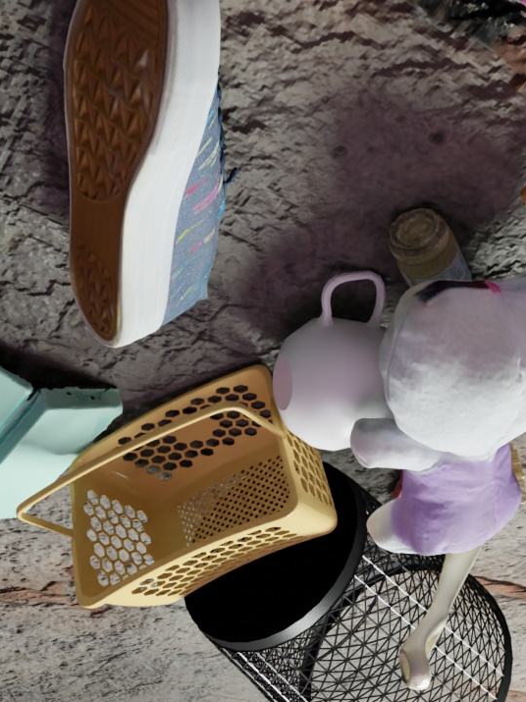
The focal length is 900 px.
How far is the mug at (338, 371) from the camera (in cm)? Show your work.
Edges: (334, 276), (342, 450)
Real span ≈ 11.6 cm
Apparent span = √((342 − 334)² + (450 − 276)²) = 174 px
Distance from the camera = focal length × real span ÷ apparent span = 900 × 11.6 ÷ 174 = 60.0 cm
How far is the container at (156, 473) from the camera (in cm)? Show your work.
Edges: (73, 569), (322, 458)
Real span ≈ 19.6 cm
Apparent span = √((322 − 73)² + (569 − 458)²) = 273 px
Distance from the camera = focal length × real span ÷ apparent span = 900 × 19.6 ÷ 273 = 64.6 cm
